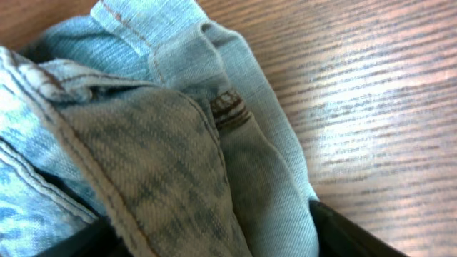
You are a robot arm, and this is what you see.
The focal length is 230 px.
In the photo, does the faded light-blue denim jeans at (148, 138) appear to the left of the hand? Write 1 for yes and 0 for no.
1

